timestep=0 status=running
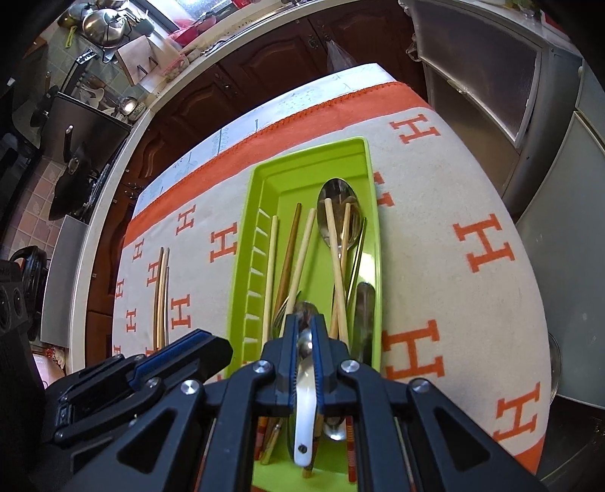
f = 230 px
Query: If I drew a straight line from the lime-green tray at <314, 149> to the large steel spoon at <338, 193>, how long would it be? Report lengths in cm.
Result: About 5.0cm.
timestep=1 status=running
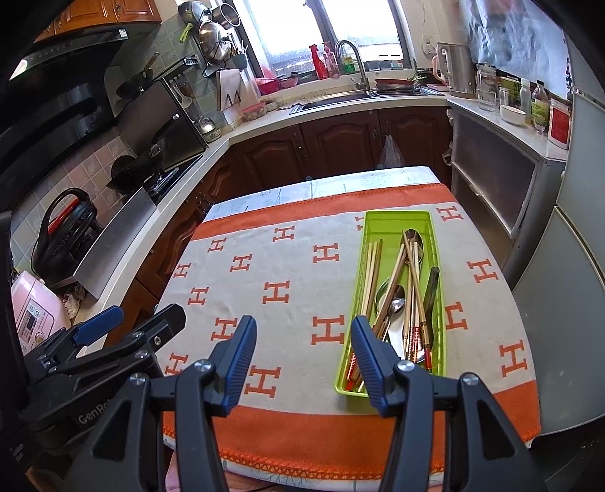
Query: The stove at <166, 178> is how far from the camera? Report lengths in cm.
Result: I'd estimate 78.8cm.
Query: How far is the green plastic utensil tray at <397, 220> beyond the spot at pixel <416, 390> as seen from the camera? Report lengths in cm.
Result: It's 31.6cm deeper.
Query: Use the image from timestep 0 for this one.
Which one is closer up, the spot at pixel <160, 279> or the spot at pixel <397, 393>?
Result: The spot at pixel <397, 393>.
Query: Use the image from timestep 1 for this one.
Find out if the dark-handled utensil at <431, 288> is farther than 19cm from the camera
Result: yes
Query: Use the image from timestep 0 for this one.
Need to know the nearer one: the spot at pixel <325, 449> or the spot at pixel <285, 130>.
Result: The spot at pixel <325, 449> is closer.
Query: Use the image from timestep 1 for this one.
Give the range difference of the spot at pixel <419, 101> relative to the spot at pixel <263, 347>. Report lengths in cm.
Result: It's 45.3cm deeper.
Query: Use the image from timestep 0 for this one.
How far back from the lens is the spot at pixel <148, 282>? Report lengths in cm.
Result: Its depth is about 33.4cm.
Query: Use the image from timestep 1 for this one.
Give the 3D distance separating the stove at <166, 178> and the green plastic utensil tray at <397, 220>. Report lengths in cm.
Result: It comes to 87.5cm.
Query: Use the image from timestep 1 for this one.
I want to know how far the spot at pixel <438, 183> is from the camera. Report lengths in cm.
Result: 46.1cm from the camera.
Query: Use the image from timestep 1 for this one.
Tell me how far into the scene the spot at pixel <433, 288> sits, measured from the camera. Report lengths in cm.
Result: About 26.4cm.
